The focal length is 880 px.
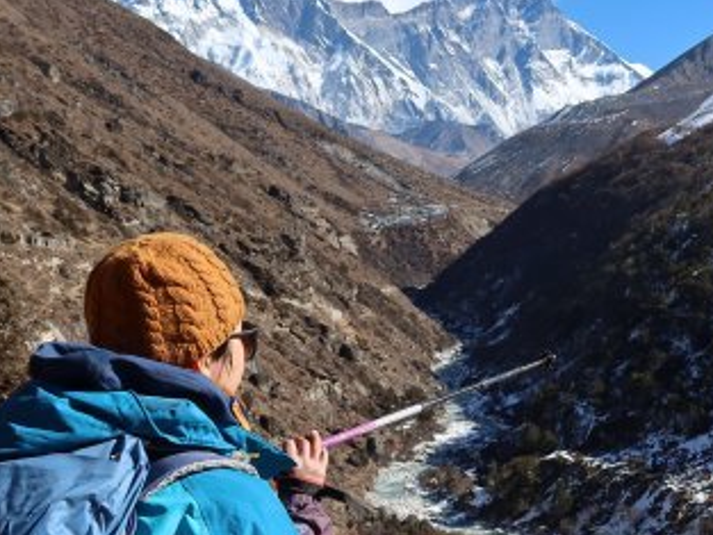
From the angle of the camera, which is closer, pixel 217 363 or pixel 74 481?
pixel 74 481

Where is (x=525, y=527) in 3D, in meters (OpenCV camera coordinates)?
(5.90, 9.13, 29.58)

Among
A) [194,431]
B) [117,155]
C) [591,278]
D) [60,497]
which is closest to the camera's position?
[60,497]

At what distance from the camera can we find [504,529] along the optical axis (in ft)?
97.1

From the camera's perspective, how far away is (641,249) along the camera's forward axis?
4917 centimetres

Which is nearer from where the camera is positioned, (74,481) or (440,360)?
(74,481)

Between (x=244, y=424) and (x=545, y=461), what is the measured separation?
32140 millimetres

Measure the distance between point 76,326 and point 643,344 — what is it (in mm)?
26250

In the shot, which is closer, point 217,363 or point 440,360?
point 217,363

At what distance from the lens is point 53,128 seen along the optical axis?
37.7m

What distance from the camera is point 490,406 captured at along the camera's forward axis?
4282 centimetres

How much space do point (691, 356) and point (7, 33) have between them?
44.0m

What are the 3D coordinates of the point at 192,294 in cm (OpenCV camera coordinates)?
(-47, 9, 269)

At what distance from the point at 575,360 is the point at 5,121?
25.9 metres

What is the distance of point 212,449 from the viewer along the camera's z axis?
8.03 ft

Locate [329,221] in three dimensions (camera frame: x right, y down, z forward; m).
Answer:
(-1.84, -3.30, 71.69)

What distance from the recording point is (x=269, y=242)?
4661 cm

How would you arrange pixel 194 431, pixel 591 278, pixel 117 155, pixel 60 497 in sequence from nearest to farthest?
pixel 60 497, pixel 194 431, pixel 117 155, pixel 591 278

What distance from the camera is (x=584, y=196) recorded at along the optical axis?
2945 inches

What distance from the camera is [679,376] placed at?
34.6 m

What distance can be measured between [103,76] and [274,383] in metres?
45.8

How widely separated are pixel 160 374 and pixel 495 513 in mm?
30195

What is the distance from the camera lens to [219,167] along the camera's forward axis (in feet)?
198
